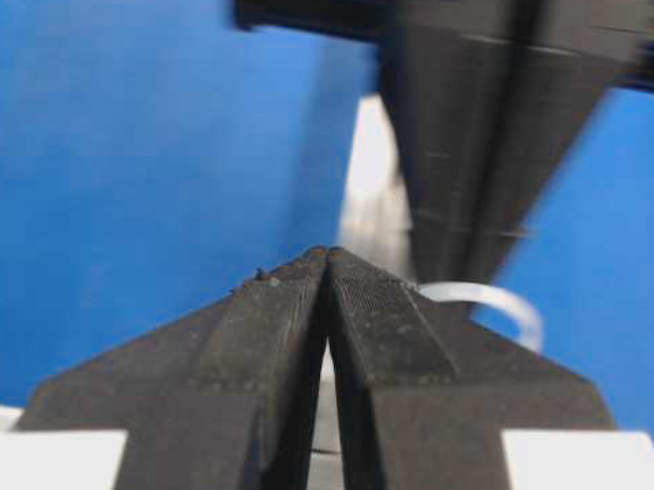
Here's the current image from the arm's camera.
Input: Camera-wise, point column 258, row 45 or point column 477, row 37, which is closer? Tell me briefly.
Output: Point column 477, row 37 is closer.
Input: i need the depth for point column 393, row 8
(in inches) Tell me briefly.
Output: Its depth is about 8.0 inches.
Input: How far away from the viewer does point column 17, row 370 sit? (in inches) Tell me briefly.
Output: I'd estimate 10.5 inches.
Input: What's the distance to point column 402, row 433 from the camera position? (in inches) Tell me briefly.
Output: It's roughly 2.8 inches from the lens.
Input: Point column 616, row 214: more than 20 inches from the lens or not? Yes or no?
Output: no
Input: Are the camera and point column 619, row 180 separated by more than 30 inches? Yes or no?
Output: no
